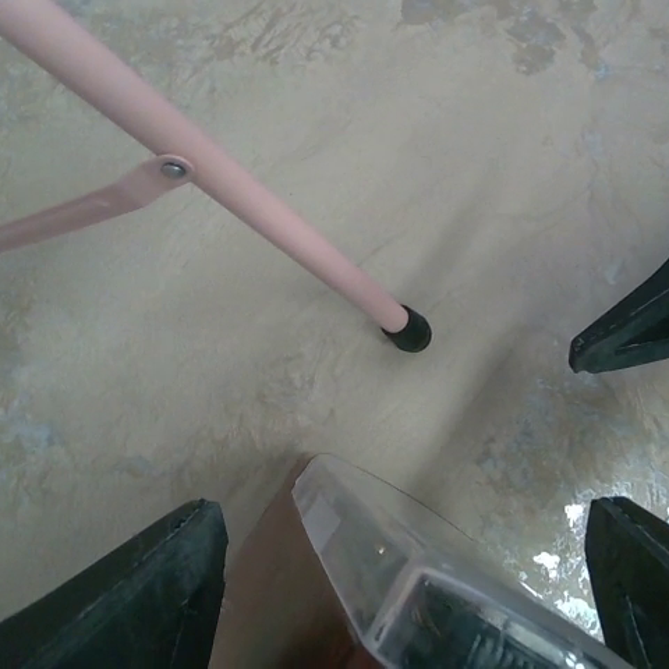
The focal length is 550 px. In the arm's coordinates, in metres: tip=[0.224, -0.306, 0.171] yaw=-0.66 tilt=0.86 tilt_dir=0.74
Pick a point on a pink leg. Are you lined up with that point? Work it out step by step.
Pink leg: at (38, 27)
Spot straight below the gripper: (339, 549)
Offset right in the picture ≈ -0.079 m
Offset up in the picture ≈ 0.099 m
Picture right, in the arm's axes = (cos(yaw), sin(yaw)) = (cos(-0.66), sin(-0.66)) = (0.790, -0.613)
Picture up, in the arm's axes = (-sin(yaw), cos(yaw)) = (0.613, 0.790)
Move = offset right × picture right + offset up × picture up = -0.079 × (0.790, -0.613) + 0.099 × (0.613, 0.790) = (-0.002, 0.127) m
New position = tip + move = (0.224, -0.306) + (-0.002, 0.127) = (0.222, -0.179) m
Length of the move = √((-0.002)² + 0.127²) = 0.127 m
Lined up (within 0.02 m)? 0.127 ≥ 0.02, so no
